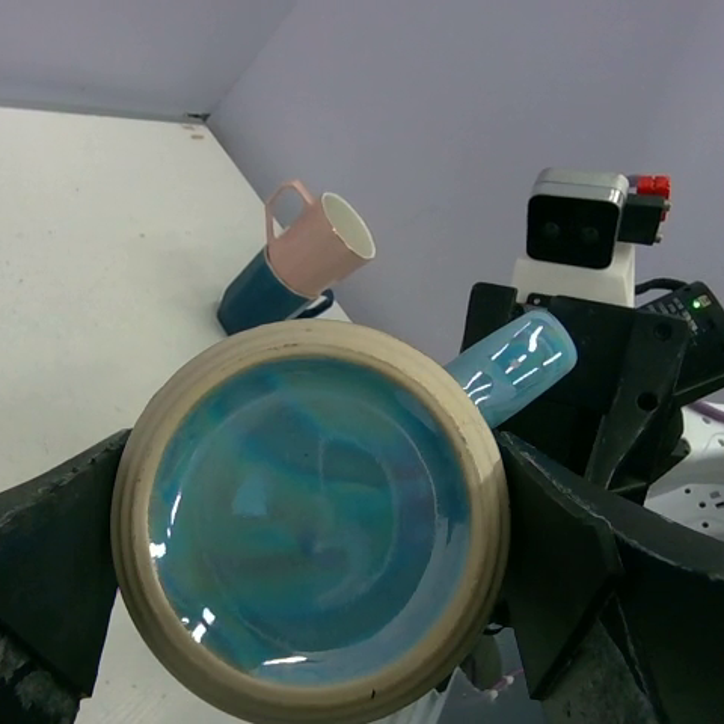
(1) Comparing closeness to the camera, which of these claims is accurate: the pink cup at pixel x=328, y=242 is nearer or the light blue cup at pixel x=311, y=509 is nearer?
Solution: the light blue cup is nearer
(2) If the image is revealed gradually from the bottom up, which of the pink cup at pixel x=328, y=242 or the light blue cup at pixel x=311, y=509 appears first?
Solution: the light blue cup
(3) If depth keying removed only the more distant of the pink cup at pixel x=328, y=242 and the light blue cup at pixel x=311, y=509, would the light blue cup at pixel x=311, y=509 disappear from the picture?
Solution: no
